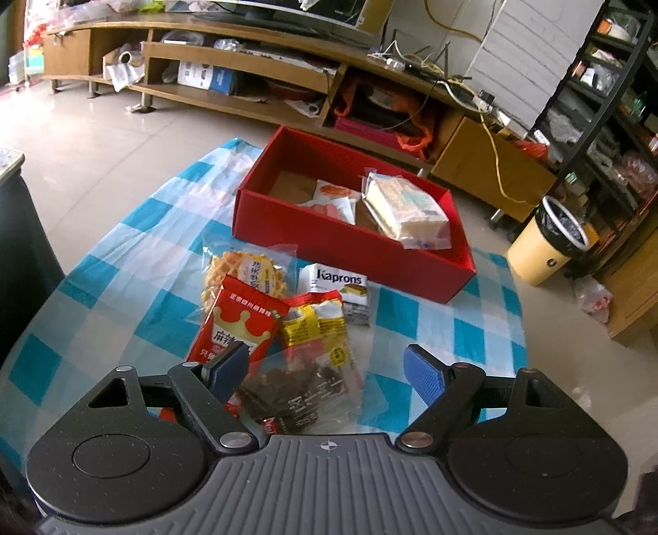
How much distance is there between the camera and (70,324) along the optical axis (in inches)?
8.39

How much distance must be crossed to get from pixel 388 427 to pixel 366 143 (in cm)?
89.5

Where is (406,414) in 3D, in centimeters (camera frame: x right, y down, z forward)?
(7.7, 13.4, 27.8)

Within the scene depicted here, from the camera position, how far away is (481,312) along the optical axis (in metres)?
0.402

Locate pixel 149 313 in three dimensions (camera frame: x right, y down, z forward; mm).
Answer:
(-167, 32, 251)

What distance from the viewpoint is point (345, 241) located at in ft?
1.057

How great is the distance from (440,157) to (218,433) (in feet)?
3.370

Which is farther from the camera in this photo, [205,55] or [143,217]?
[205,55]

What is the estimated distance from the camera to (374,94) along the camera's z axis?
34.58 inches

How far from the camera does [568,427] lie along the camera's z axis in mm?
52

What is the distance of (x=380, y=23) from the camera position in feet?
2.502

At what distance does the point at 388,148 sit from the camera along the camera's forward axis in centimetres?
93.7

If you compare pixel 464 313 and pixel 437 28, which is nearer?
pixel 464 313

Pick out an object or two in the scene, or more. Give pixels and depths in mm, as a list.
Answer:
- red box (349, 251): 332 mm
- waffle bag (246, 274): 279 mm
- red packet (234, 325): 239 mm
- yellow packet (314, 323): 267 mm

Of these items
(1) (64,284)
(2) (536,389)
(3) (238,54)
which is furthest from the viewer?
(3) (238,54)

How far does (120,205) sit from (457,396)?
2.714 feet

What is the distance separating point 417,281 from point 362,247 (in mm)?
83

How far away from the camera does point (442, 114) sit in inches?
38.05
